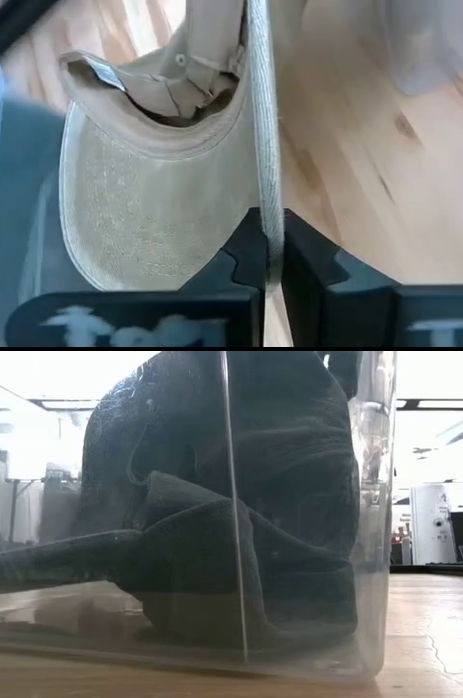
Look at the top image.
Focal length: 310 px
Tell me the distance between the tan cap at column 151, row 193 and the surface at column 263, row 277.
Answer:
About 5.4 inches apart.
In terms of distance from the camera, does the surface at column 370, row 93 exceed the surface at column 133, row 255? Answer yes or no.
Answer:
Yes
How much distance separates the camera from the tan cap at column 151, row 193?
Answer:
Roughly 7.3 inches from the viewpoint.
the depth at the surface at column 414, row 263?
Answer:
It's 7.1 inches away.
